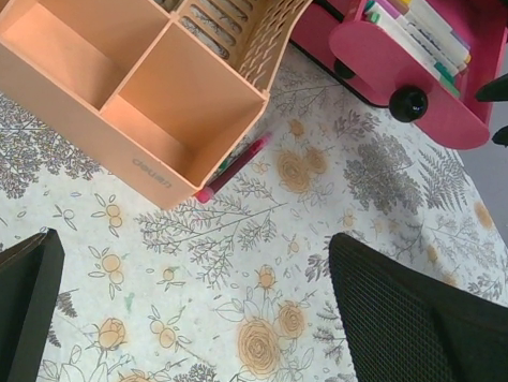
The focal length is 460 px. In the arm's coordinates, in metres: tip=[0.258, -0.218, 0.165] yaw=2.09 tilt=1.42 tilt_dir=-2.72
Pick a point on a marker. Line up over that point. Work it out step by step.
Marker: pixel (236, 166)
Going straight down, the gripper lands at: (45, 324)
Offset right in the image ≈ 0.135 m
Offset up in the image ≈ 0.145 m
Image right, in the arm's axes = (cos(yaw), sin(yaw)) = (cos(2.09), sin(2.09)) = (-0.496, 0.868)
Image up, in the arm's axes = (-sin(yaw), cos(yaw)) = (-0.868, -0.496)
Move = offset right × image right + offset up × image up = 0.135 × (-0.496, 0.868) + 0.145 × (-0.868, -0.496) = (-0.193, 0.045) m
Target = tip + move = (0.258, -0.218) + (-0.193, 0.045) = (0.065, -0.173) m
Length of the move = √((-0.193)² + 0.045²) = 0.198 m
Already lined up (within 0.02 m)? 0.198 ≥ 0.02, so no
